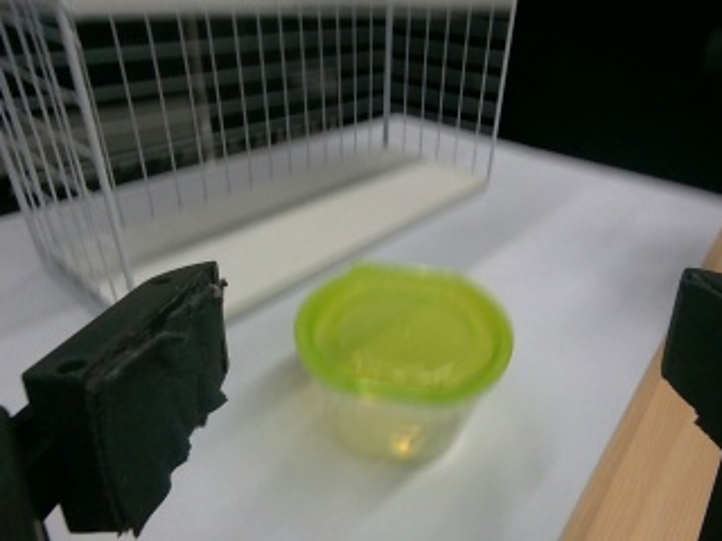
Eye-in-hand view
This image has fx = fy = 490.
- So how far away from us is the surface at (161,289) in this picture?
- 86 mm
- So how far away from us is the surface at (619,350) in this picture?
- 320 mm
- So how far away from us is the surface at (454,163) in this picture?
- 598 mm
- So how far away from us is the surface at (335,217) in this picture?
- 449 mm
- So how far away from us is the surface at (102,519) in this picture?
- 66 mm
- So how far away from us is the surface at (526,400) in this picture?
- 280 mm
